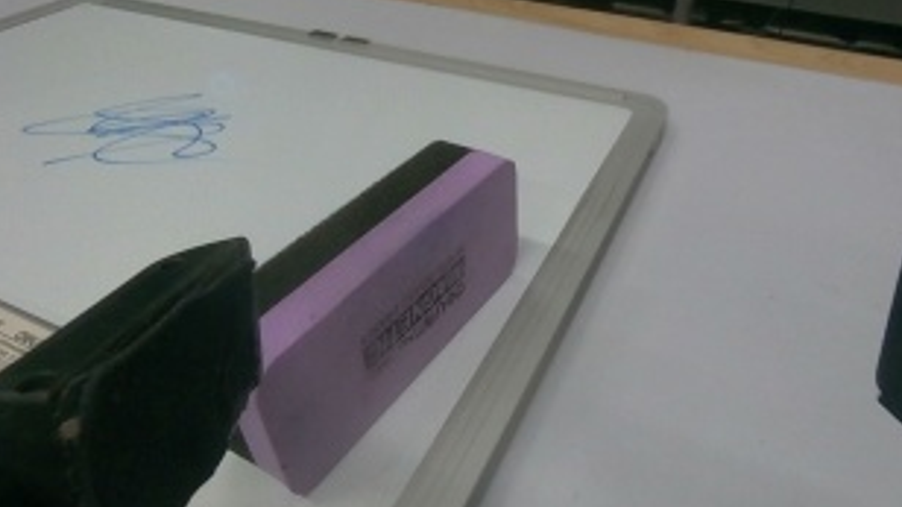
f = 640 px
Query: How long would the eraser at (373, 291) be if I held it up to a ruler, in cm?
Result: About 10.7 centimeters.
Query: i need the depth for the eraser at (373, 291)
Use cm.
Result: Estimated at 16.4 centimeters.
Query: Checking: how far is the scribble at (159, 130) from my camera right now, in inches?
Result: About 12.6 inches.
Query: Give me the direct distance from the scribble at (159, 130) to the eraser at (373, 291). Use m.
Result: Close to 0.220 meters.
